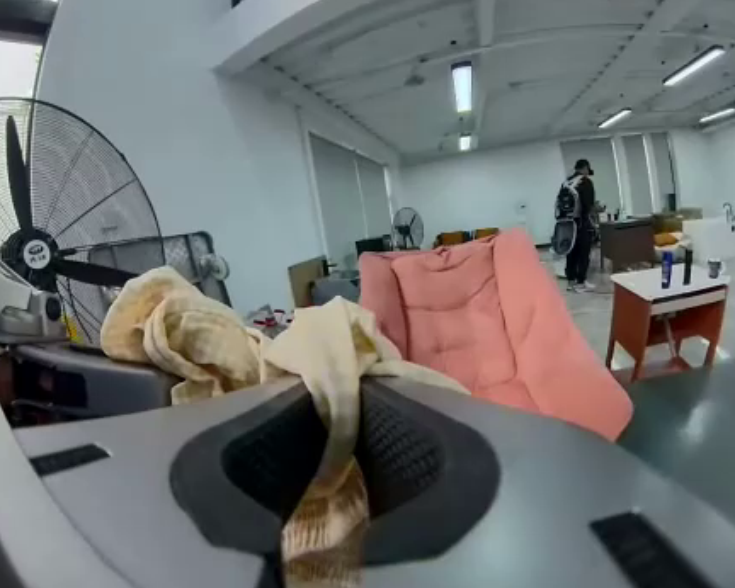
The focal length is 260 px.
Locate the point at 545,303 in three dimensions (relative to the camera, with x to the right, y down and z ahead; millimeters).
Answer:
(547, 46, 731)

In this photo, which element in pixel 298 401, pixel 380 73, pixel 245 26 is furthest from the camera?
pixel 380 73

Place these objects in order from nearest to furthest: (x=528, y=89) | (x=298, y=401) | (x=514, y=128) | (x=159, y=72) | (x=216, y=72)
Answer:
(x=298, y=401) → (x=159, y=72) → (x=216, y=72) → (x=528, y=89) → (x=514, y=128)

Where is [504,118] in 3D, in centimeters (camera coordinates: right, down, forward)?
(271.7, -319.8, 390.4)

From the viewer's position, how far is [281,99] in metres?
2.07

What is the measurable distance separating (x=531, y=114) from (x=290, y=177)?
4.75 m

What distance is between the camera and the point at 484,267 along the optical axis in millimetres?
911

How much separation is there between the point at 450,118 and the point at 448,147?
0.84 m

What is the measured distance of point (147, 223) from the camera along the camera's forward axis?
0.78m

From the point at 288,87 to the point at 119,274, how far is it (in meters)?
2.54

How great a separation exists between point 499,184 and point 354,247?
3.43 m

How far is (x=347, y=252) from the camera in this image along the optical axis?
142.06 inches

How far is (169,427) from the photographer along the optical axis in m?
0.06

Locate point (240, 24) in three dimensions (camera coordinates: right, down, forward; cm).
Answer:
(-88.7, -191.3, 108.0)

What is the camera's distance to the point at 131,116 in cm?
87.3

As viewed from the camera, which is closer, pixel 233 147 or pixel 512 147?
pixel 233 147

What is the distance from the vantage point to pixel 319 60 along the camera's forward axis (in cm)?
179.3

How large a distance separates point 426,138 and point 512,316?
16.837ft

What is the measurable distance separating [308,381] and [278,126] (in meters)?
2.70

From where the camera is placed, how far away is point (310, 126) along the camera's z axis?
100.85 inches

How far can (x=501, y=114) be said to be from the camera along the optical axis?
3774 mm

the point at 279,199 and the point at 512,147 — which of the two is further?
the point at 512,147

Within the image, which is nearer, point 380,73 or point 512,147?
point 380,73
